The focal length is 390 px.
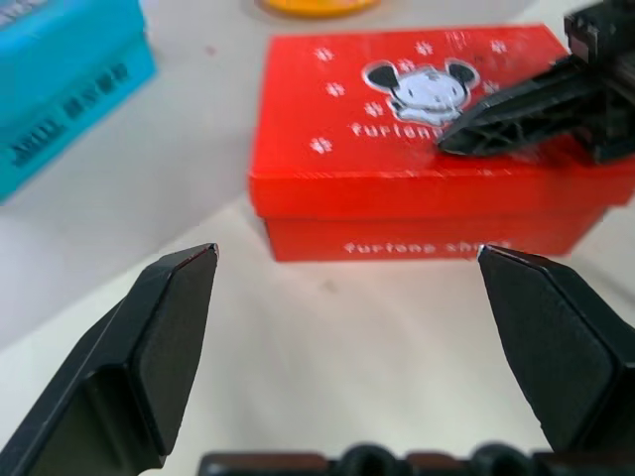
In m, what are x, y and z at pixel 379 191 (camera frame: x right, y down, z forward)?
(0.033, -0.025, 0.205)

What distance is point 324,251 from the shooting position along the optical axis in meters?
0.25

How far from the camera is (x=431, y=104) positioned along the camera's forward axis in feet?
0.75

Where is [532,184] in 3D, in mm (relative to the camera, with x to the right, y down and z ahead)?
(108, -28, 195)

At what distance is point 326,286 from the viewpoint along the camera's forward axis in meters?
0.25

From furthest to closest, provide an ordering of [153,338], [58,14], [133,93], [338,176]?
[133,93], [58,14], [338,176], [153,338]

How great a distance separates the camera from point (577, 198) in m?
0.20

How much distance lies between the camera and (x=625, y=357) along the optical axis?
0.190 feet

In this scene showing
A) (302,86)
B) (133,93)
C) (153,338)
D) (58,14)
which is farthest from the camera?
(133,93)

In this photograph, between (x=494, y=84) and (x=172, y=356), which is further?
(x=494, y=84)

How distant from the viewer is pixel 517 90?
0.18 metres

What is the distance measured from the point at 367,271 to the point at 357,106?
102mm

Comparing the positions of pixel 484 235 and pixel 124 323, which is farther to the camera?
pixel 484 235

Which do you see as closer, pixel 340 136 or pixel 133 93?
pixel 340 136

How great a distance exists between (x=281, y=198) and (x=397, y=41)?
154 millimetres

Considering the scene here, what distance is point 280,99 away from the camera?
0.24 m

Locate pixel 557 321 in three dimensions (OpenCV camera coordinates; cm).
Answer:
(4.4, 1.5, 7.1)

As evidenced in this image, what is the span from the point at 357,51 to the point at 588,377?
0.26 metres

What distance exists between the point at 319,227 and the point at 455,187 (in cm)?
7.9

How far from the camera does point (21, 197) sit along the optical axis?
0.32 m

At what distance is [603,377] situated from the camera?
2.36 inches

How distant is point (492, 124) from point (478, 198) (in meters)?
0.04
